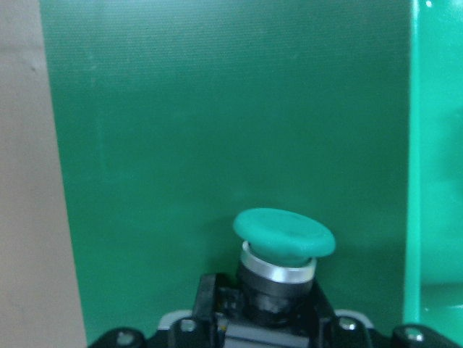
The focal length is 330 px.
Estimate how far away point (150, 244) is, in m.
0.149
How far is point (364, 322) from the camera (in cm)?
12.0
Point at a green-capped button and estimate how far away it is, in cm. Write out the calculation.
Pixel: (283, 238)
Edge pixels: (234, 228), (334, 248)
Size in pixels = √((334 − 234)² + (248 − 228)²) = 102 px
Physical size ≈ 4.2 cm
Distance from the camera = focal length × physical size ÷ size in pixels = 330 × 4.2 ÷ 102 = 13.6 cm
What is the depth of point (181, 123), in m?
0.142
